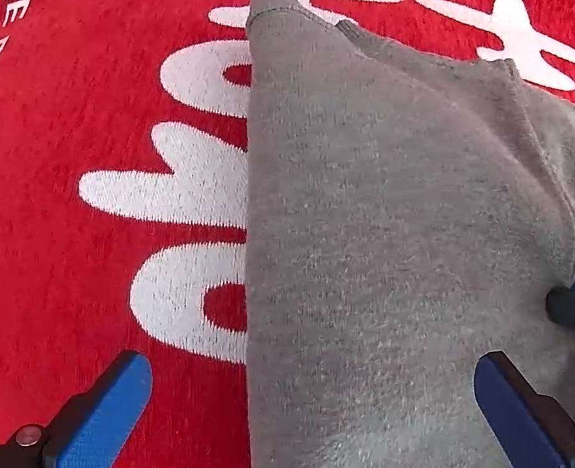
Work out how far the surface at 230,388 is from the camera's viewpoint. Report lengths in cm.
About 18.6 centimetres.
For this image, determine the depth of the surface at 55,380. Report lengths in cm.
About 18.3 centimetres.
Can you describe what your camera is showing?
A grey piece of fabric, seemingly a folded garment, lies on a red cloth with large white lettering or shapes, with blue-tipped gripper fingers at the lower edges.
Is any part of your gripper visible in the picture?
Yes, at the edges.
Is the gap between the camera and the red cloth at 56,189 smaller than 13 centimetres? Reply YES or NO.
NO.
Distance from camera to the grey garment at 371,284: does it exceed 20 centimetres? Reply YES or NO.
NO.
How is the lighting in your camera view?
The scene is lit well enough to see the fabrics and their colours clearly.
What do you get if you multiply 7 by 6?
Multiplying 7 by 6 gives 42.
